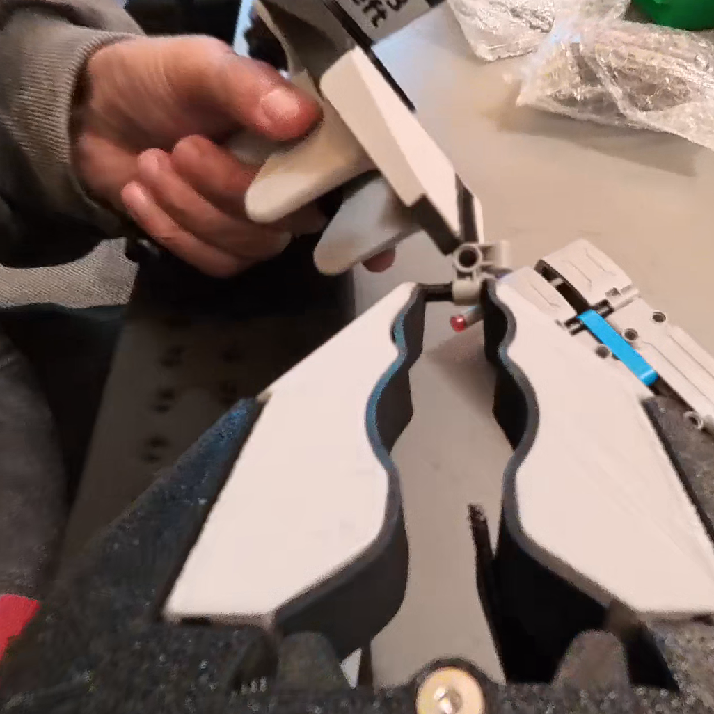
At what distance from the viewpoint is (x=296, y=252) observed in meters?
0.280

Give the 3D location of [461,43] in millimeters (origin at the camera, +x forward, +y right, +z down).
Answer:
(429, 88, -249)

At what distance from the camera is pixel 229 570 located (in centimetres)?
7.2

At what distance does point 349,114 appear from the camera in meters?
0.154

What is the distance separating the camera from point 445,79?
1.311ft

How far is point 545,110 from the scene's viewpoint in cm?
34.1

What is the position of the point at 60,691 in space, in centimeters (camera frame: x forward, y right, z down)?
(6.3, -2.8, 3.3)

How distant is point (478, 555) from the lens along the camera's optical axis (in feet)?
0.659

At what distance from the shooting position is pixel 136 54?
218mm

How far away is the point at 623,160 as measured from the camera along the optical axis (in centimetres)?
32.7

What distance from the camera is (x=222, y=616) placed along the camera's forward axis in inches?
2.66

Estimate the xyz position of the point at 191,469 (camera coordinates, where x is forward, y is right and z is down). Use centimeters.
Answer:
(8.7, -2.2, 1.6)
